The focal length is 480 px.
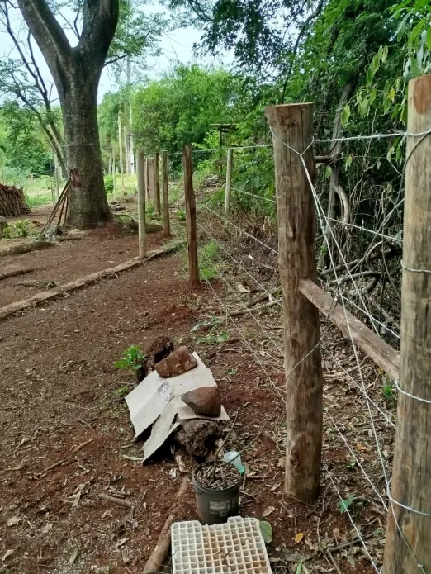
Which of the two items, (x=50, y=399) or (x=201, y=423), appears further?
(x=50, y=399)

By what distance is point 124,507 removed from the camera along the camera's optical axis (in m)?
2.42

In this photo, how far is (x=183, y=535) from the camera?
210cm

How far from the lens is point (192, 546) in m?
2.03

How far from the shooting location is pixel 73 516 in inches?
93.9

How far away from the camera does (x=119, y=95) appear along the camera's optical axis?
2732cm

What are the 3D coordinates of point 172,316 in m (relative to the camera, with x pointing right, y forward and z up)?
(-0.44, 4.87, -0.30)

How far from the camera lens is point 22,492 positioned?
2576 millimetres

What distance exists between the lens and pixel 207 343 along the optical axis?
13.6 feet

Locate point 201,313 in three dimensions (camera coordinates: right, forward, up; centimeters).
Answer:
(-14, 486, -27)

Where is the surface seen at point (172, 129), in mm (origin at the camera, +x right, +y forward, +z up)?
(-1793, 20311, 6562)

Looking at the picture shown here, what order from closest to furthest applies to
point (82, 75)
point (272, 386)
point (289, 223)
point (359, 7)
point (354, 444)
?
point (289, 223) → point (354, 444) → point (272, 386) → point (359, 7) → point (82, 75)

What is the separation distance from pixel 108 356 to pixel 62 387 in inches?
22.0

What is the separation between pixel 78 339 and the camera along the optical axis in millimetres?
4513

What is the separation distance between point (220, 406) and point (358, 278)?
1.53m

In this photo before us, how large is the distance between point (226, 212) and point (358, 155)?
374 centimetres

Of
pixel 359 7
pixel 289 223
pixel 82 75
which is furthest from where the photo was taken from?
pixel 82 75

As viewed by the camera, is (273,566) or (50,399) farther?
(50,399)

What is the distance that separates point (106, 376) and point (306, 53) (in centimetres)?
375

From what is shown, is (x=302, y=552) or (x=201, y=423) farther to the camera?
(x=201, y=423)

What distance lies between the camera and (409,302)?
1041 millimetres

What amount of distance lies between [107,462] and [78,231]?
25.6 ft

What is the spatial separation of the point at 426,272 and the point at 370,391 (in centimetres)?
240
